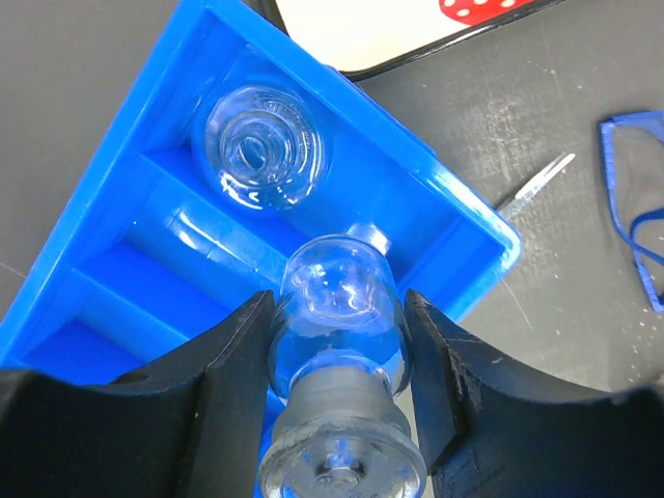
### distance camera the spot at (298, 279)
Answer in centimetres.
I'd estimate 13.7 centimetres.

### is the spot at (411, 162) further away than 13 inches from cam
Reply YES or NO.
NO

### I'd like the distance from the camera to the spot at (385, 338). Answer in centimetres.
The camera is 11.6 centimetres from the spot at (385, 338).

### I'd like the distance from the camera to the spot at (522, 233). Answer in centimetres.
Around 29.0 centimetres.

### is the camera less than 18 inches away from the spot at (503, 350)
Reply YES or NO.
YES

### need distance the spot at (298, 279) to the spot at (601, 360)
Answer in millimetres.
~302 millimetres

